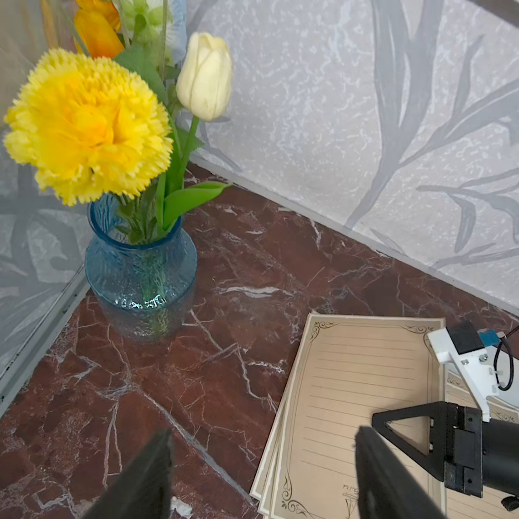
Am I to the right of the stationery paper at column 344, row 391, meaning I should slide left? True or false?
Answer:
False
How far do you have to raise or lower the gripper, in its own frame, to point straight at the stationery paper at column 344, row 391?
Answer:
Move the gripper 21.9 centimetres down.
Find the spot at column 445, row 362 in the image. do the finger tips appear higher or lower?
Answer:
In the image, the finger tips appear lower than the spot at column 445, row 362.
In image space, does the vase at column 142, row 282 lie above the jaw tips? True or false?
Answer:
True.
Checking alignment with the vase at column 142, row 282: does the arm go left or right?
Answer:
The answer is left.
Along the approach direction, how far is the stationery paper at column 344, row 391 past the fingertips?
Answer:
Estimated 22.2 centimetres.
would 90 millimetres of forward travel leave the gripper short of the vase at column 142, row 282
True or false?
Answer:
True
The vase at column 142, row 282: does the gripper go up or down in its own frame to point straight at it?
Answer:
It's down.
